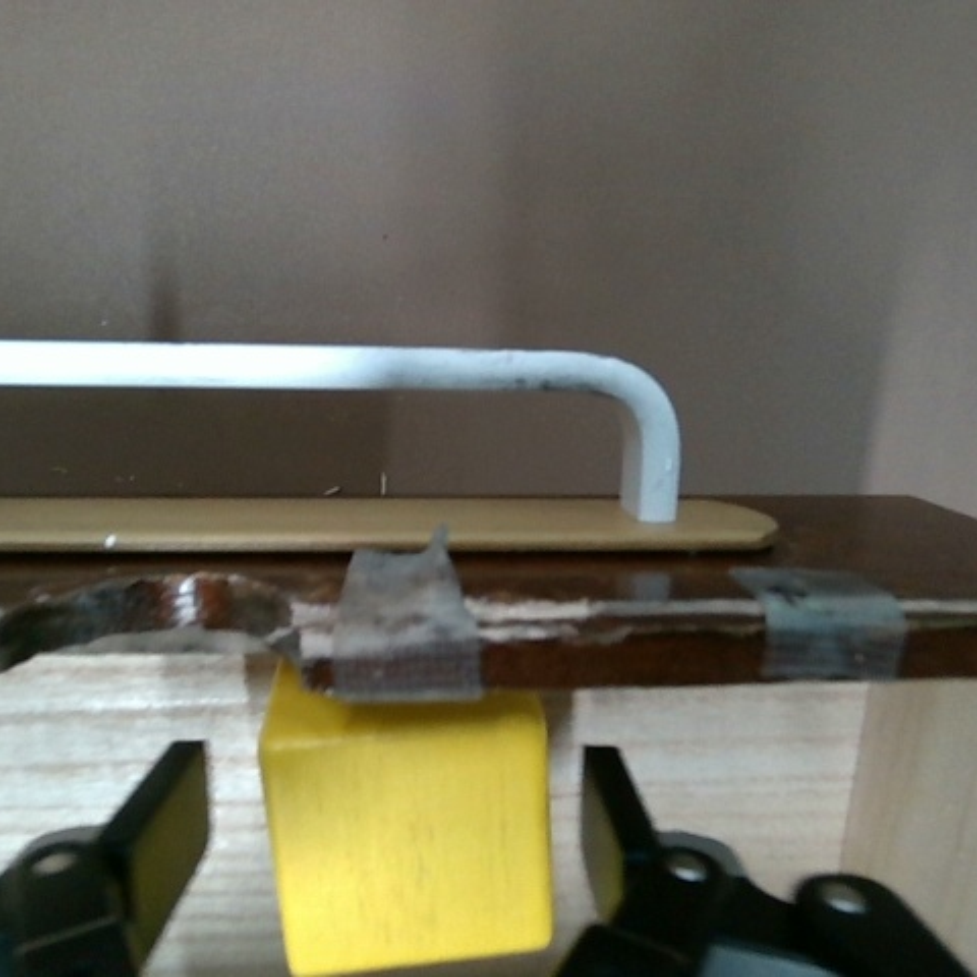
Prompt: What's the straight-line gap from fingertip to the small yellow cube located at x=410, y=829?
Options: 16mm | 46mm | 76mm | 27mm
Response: 27mm

